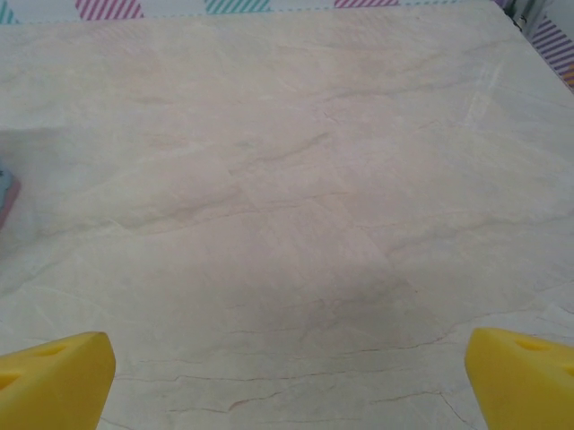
Input: How far from pixel (x=256, y=275) is pixel (x=196, y=408)? Give it in inches. Round it. Leave out the unit.
Output: 3
Input: How far from pixel (x=523, y=98) is pixel (x=260, y=331)? Give it in inches. Round it. Leave out the unit.
Output: 13
Input: How far from pixel (x=467, y=408) is pixel (x=280, y=327)? Give it in inches. Round it. Leave out the unit.
Output: 4
Input: Identify whichever of pixel (x=280, y=327) and pixel (x=523, y=98) lies farther from the camera.
Output: pixel (x=523, y=98)
Input: Need depth of pixel (x=74, y=18) from the camera. Give it in inches. Round it. Leave out the unit.
Output: 19
Input: Find the distance between pixel (x=196, y=408) and the camera. Give it in inches. Round it. Leave out the unit.
Output: 7
